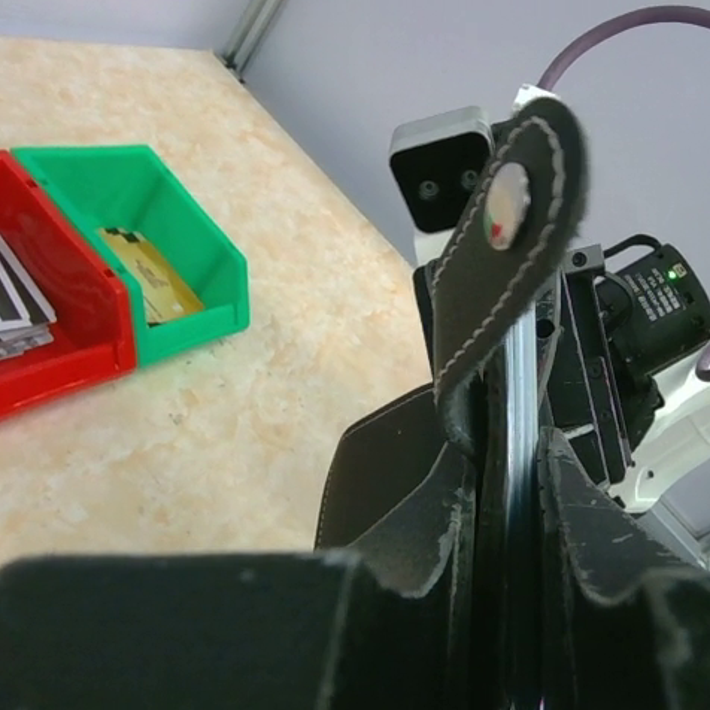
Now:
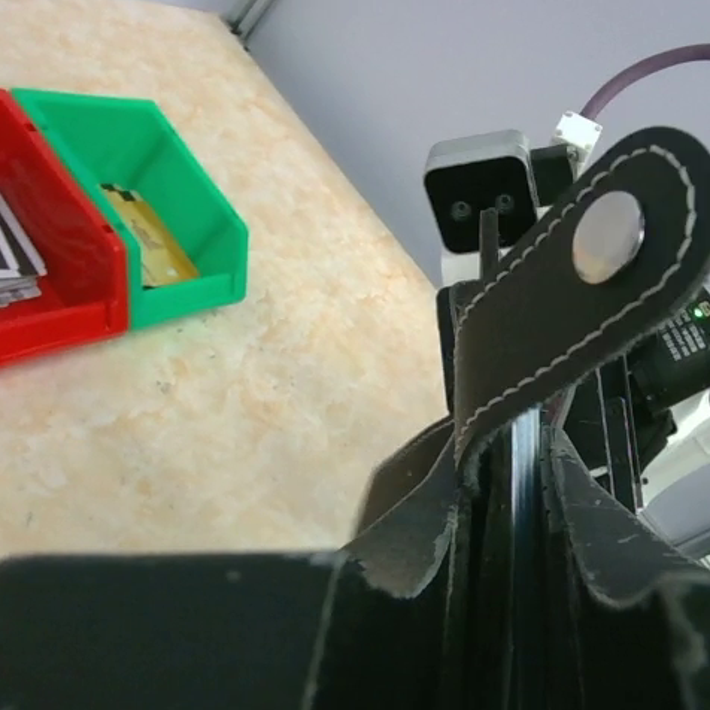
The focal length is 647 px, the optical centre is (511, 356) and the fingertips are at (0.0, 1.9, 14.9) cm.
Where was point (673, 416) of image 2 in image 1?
[658, 387]
